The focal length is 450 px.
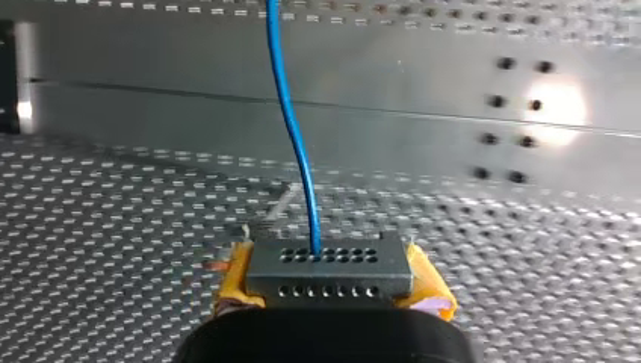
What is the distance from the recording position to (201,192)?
42.2 centimetres

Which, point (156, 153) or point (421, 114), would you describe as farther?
point (156, 153)

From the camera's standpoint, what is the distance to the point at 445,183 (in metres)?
0.40

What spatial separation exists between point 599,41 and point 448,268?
22.1 centimetres

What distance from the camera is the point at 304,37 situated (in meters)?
0.38

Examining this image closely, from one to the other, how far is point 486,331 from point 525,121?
7.75 inches

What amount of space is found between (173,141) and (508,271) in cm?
32.6

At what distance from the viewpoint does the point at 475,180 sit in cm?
39.3

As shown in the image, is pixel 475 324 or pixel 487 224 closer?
pixel 487 224

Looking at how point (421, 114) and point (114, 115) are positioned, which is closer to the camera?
point (421, 114)

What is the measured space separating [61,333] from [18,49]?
11.20 inches

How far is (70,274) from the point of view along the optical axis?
45.9 cm

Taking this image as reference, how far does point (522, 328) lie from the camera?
1.398 feet

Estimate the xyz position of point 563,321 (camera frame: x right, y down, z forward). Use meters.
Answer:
(0.221, 0.117, 0.419)

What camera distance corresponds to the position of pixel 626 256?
0.40 m

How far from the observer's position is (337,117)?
0.39m

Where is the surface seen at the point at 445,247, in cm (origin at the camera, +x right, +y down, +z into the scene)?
(11.1, 4.8, 41.2)

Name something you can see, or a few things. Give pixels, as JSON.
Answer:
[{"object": "connector", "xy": [330, 268]}]
